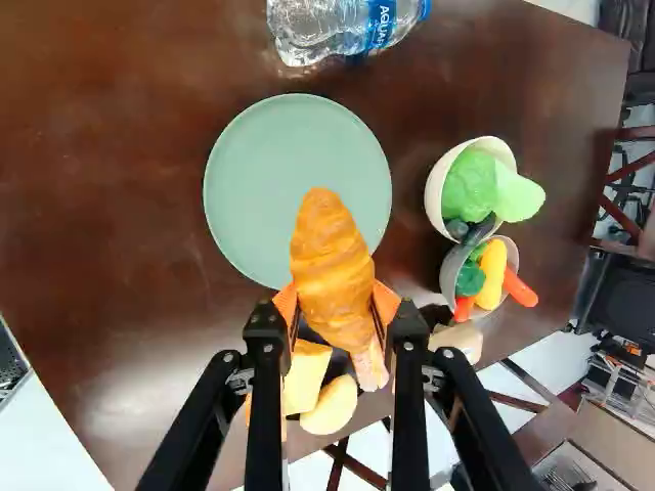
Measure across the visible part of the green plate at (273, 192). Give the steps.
Real size ≈ 24.5 cm
Opposite edges: (207, 219), (382, 150)
Size in the image = √((382 - 207)² + (219 - 150)²) = 188 px
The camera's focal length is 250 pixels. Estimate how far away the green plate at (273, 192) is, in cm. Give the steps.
Depth = focal length × real size / size in the image = 250 × 24.5 / 188 = 32.6 cm
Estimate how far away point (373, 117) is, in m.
0.34
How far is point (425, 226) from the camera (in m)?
0.44
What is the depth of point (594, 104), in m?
0.53
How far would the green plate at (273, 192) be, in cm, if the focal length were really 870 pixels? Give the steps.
Depth = focal length × real size / size in the image = 870 × 24.5 / 188 = 113.4 cm
